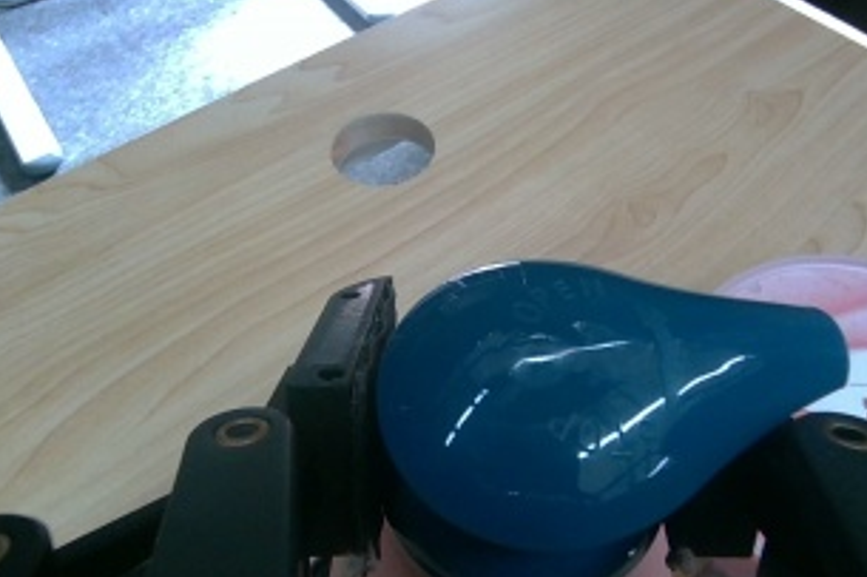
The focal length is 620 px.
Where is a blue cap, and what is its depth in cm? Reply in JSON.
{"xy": [589, 407], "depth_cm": 7.2}
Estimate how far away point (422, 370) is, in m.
0.078
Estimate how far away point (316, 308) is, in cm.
24.9
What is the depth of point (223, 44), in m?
1.338
